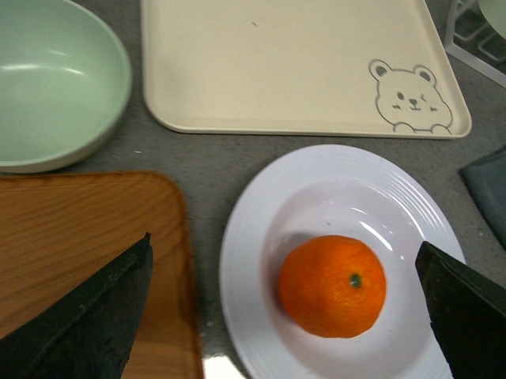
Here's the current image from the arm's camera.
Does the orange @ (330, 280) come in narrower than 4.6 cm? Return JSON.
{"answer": false}

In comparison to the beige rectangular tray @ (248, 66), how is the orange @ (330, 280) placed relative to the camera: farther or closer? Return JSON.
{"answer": "closer"}

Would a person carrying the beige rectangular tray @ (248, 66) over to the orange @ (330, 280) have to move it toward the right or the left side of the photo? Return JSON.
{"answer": "right"}

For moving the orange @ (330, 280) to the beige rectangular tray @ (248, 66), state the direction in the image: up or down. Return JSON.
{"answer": "up"}

